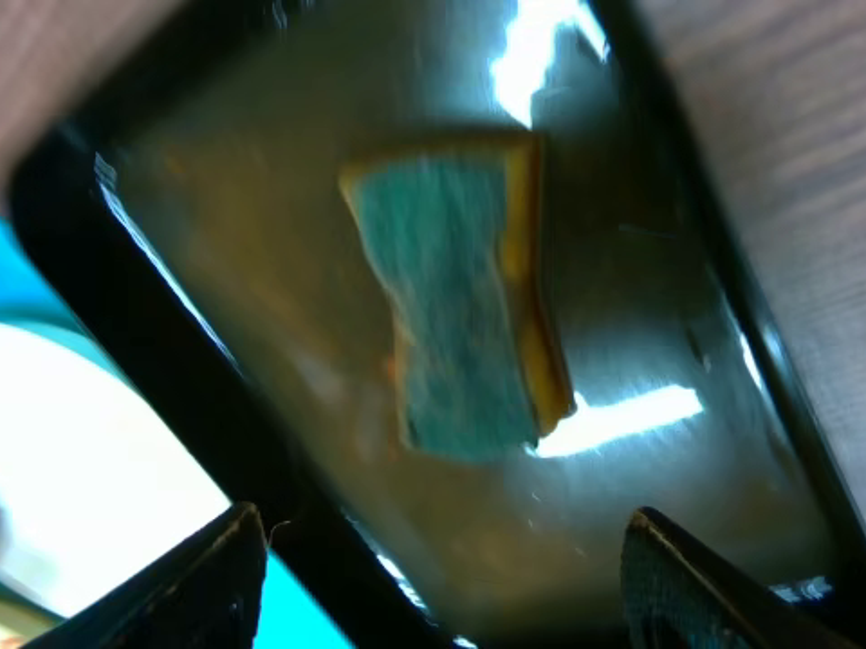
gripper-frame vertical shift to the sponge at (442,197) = 38 mm up
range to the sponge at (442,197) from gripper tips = 85 mm
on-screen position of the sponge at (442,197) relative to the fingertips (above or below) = above
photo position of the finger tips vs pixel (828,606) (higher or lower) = higher
